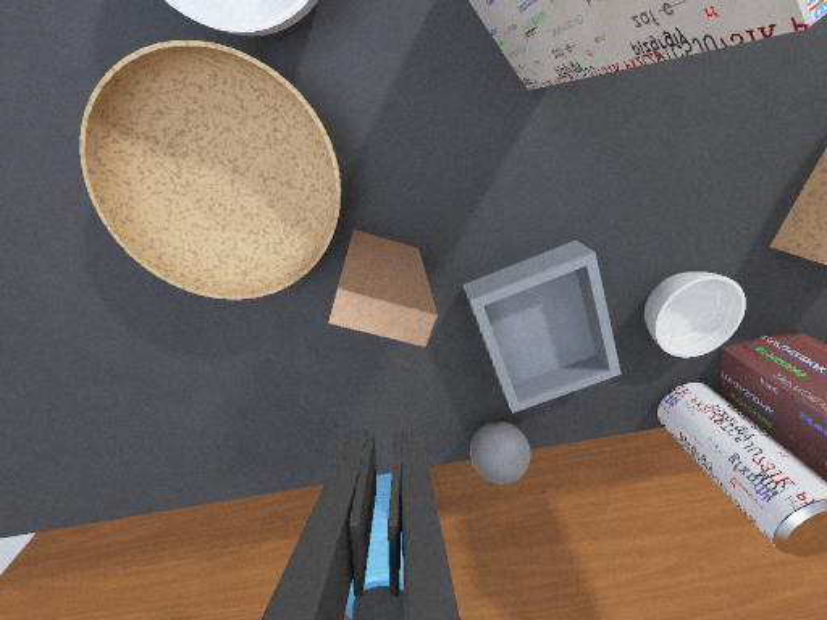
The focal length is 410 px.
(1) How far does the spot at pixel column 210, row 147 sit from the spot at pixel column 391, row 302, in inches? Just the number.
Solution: 6.8
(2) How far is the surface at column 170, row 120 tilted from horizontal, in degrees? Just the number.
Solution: 27
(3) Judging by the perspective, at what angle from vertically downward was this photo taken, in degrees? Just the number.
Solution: 25
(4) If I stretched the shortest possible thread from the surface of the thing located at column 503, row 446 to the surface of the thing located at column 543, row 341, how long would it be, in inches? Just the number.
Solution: 0.8
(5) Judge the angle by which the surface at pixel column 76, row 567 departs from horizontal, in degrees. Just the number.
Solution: 90
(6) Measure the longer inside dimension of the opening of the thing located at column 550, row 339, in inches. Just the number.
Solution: 3.7
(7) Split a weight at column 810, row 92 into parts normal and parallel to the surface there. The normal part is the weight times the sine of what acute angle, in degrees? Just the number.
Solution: 90
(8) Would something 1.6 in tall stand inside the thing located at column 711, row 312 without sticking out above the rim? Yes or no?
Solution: No
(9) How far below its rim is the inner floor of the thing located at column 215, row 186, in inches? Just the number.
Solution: 1.5
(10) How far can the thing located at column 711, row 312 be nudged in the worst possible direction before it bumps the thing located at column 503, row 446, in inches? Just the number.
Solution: 5.2
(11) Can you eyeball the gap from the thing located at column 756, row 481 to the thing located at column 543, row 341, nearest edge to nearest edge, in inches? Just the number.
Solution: 3.1
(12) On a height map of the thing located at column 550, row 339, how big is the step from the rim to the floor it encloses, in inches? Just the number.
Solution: 0.9
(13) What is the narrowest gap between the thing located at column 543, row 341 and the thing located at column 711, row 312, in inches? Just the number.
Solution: 1.3
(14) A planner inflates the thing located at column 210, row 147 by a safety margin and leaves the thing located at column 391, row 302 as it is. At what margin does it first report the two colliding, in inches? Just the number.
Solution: 0.4
